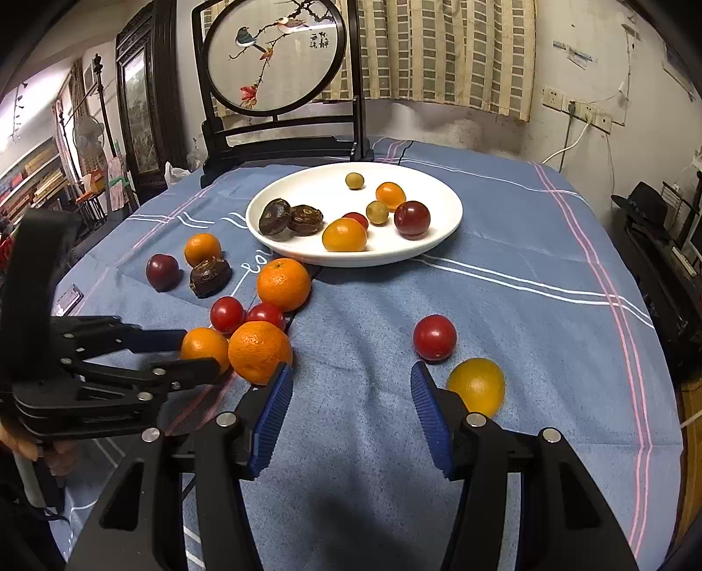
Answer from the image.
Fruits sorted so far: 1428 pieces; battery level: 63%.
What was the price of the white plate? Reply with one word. Unknown
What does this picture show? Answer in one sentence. It shows black grippers at a table with a blue cloth, where assorted small fruits are spread around and on a white plate.
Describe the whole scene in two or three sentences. A table covered with a blue cloth holds a white oval plate with small fruits on it, and more red, orange and dark fruits lie loose on the cloth. Black gripper jaws reach in from the bottom, and another black gripper is at the left. Behind the table are a round framed picture of birds, a patterned curtain and a pale wall with sockets.
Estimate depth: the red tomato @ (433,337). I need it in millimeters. 170 mm
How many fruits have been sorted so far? 1428 pieces
